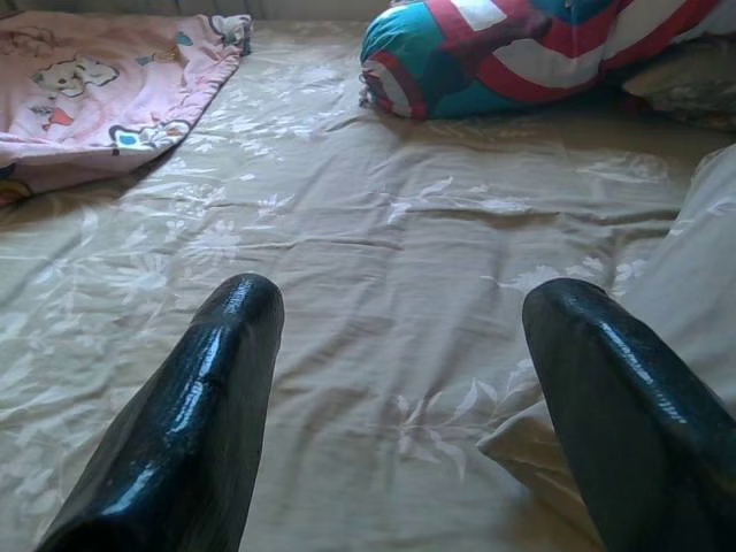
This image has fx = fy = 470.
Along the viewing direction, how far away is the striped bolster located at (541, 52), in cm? 76.6 centimeters
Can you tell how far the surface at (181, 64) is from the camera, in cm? 103.3 centimeters
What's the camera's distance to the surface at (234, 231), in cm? 66.0 centimeters
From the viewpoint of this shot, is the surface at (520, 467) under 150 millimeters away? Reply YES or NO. NO
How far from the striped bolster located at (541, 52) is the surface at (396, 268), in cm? 47.9 centimeters
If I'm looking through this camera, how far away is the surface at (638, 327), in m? 0.076 meters
